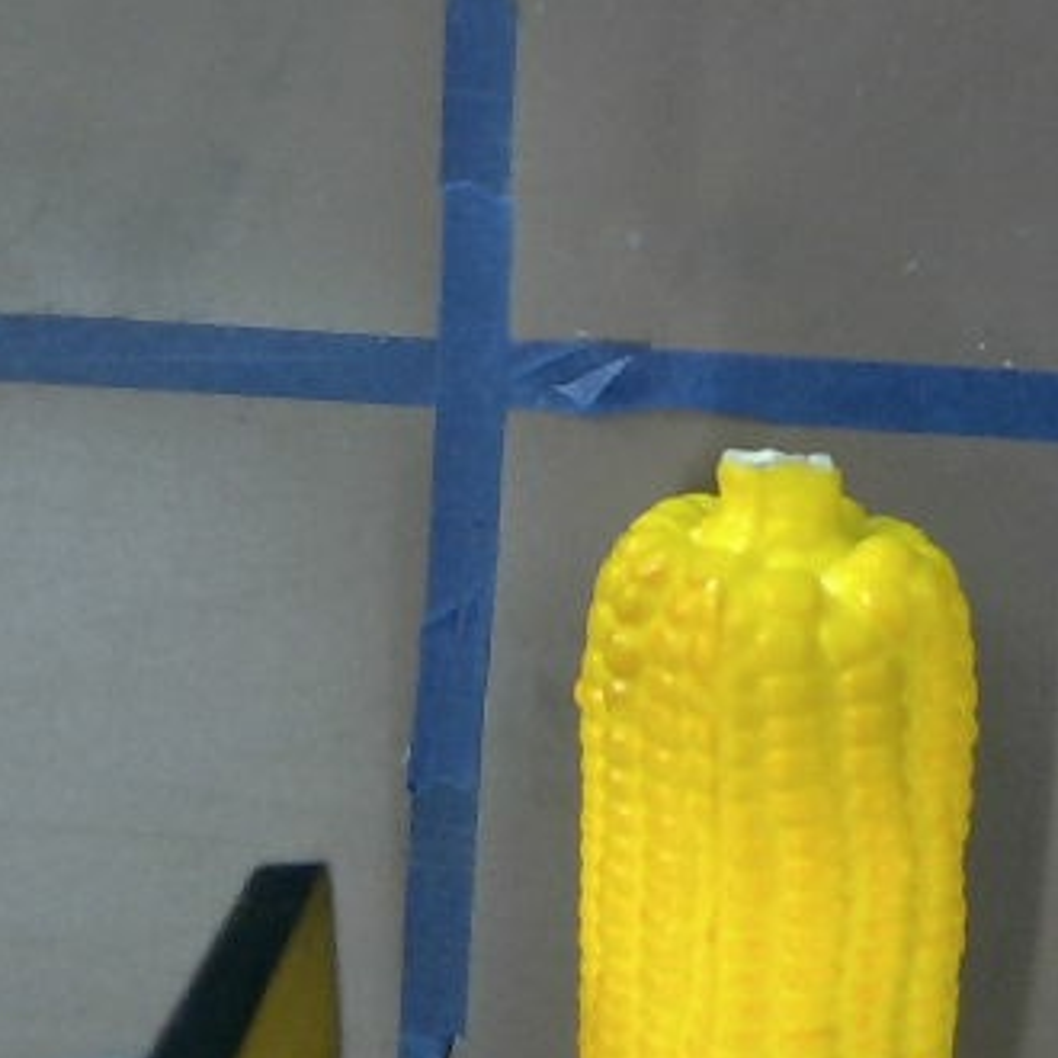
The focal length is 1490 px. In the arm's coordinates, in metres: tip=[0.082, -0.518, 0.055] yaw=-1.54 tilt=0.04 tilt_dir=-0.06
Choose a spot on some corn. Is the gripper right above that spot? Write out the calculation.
Corn: at (774, 690)
Spot straight below the gripper: (762, 857)
Error right in the picture ~ 0.002 m
Error up in the picture ~ 0.020 m
Picture right, in the arm's axes = (cos(yaw), sin(yaw)) = (cos(-1.54), sin(-1.54)) = (0.031, -1.000)
Picture up, in the arm's axes = (-sin(yaw), cos(yaw)) = (1.000, 0.031)
Move = error right * picture right + error up * picture up = 0.002 * (0.031, -1.000) + 0.020 * (1.000, 0.031) = (0.020, -0.001) m
New position = tip + move = (0.082, -0.518) + (0.020, -0.001) = (0.102, -0.519) m
Distance to move = sqrt(0.020**2 + (-0.001)**2) = 0.02002 m
Lined up (within 0.02 m)? 0.02002 >= 0.02, so no
